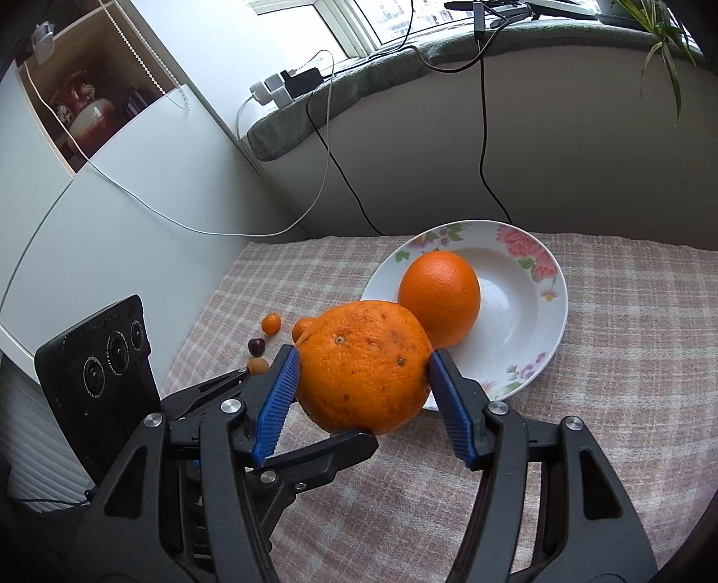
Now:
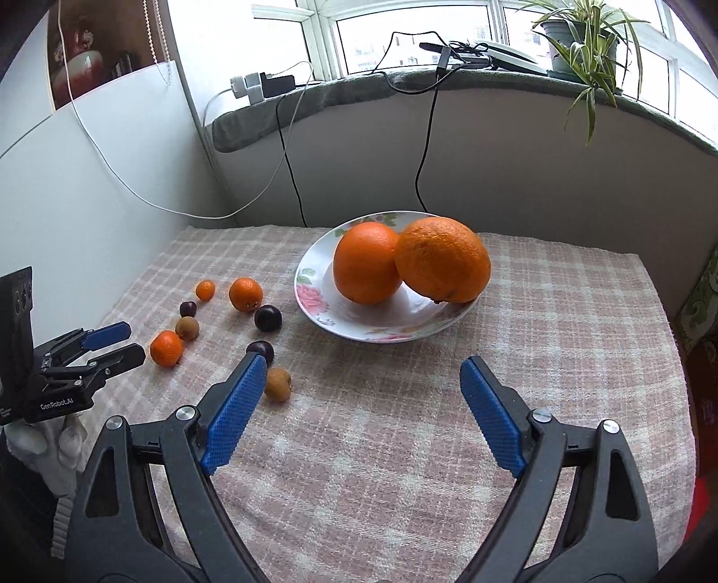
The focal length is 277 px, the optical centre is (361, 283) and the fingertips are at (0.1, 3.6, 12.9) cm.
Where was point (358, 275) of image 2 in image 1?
[425, 321]
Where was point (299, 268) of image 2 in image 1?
[364, 295]
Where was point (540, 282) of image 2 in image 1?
[627, 305]
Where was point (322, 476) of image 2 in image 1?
[383, 526]
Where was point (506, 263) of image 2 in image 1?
[590, 278]
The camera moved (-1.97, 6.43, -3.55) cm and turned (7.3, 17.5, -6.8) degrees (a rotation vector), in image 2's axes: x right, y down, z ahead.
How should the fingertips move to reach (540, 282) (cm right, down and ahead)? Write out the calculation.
Same point in image 1: (627, 305)
Lens distortion: too large to triangulate
Estimated depth ~ 23.8 cm
Right of the camera ~ 18.2 cm
Down from the camera ~ -0.1 cm
Offset = (right, down, depth) - fingertips = (18.2, -0.1, 23.8) - (0.1, 3.6, 12.9) = (18.1, -3.7, 10.9) cm
Between the fingers? no
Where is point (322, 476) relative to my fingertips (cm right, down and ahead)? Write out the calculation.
Same point in image 1: (383, 526)
Lens distortion: too large to triangulate
Estimated depth ~ 15.1 cm
Right of the camera ~ -2.6 cm
Down from the camera ~ 12.9 cm
Offset = (right, down, depth) - fingertips = (-2.6, 12.9, 15.1) - (0.1, 3.6, 12.9) = (-2.7, 9.3, 2.2) cm
Between the fingers? no
